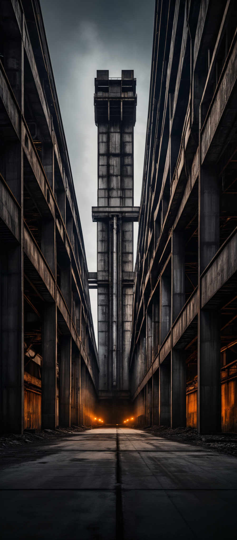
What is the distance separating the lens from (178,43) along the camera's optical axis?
22.0 m

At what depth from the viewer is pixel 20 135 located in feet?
55.1

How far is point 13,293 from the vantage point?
627 inches

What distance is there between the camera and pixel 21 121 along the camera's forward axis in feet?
55.2

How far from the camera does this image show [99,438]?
17750 mm

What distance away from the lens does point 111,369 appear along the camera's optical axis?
6500cm

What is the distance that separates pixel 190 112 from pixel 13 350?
1080cm

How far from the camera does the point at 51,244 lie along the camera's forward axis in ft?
80.3

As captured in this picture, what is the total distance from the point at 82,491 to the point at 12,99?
45.4 ft

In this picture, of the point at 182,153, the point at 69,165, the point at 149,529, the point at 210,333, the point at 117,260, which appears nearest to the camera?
the point at 149,529

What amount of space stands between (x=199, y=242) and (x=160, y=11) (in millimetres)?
17316

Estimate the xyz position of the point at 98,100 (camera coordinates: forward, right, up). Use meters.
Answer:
(66.88, -2.75, 23.19)

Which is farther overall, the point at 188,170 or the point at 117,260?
the point at 117,260

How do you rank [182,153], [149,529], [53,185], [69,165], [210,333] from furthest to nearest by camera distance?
[69,165]
[53,185]
[182,153]
[210,333]
[149,529]

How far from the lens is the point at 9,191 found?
1502 cm

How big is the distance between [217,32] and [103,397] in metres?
55.5

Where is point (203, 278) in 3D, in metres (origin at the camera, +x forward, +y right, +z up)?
(16.73, 2.91, -0.28)

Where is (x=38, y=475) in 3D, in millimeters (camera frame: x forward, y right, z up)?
(6129, -1010, -2579)

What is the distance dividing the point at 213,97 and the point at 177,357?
1350 cm

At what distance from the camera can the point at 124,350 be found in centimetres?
6531

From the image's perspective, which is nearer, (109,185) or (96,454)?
(96,454)

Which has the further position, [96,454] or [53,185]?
[53,185]

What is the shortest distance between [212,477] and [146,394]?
1488 inches
